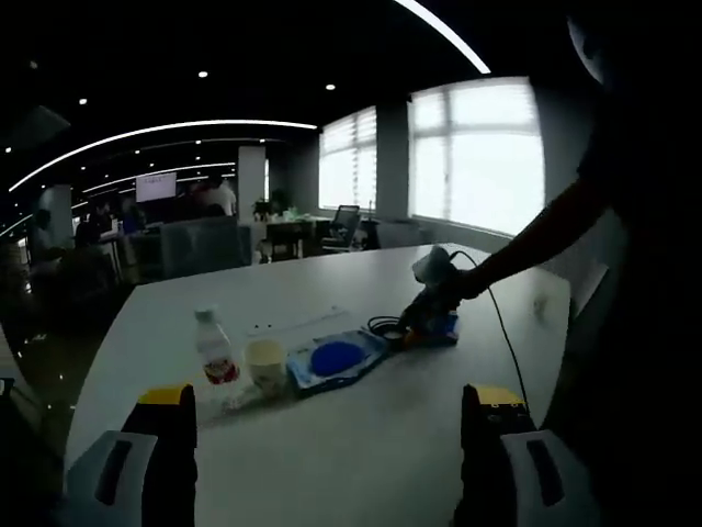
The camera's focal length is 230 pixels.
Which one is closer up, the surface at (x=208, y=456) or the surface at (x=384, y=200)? It's the surface at (x=208, y=456).
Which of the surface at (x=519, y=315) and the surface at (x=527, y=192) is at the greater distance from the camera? The surface at (x=527, y=192), it's more distant.
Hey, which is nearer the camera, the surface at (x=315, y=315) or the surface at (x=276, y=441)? The surface at (x=276, y=441), by the look of it.
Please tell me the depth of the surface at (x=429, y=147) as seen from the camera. Close to 245.1 cm.
